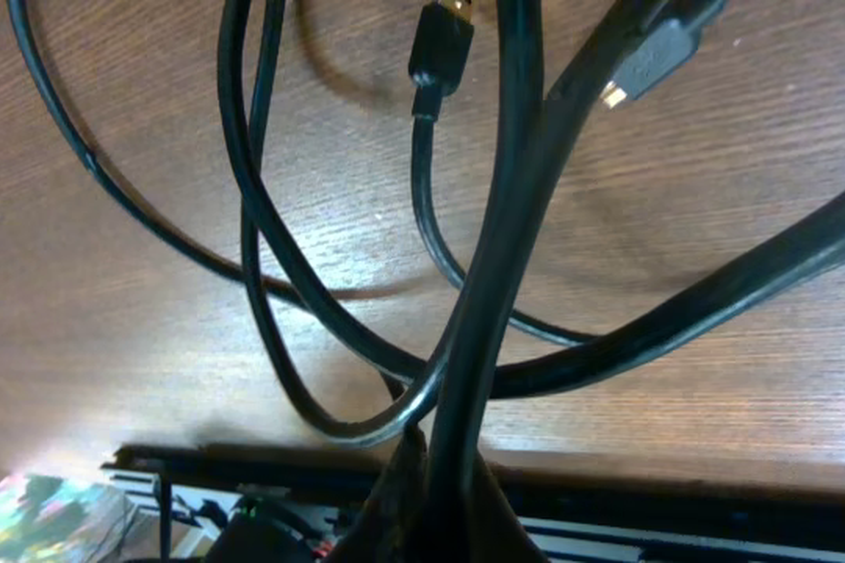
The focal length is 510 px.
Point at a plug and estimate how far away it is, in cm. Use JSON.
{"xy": [442, 41], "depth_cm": 13.8}
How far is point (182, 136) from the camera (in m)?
0.21
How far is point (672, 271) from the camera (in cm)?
17.1
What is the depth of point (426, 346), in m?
0.23
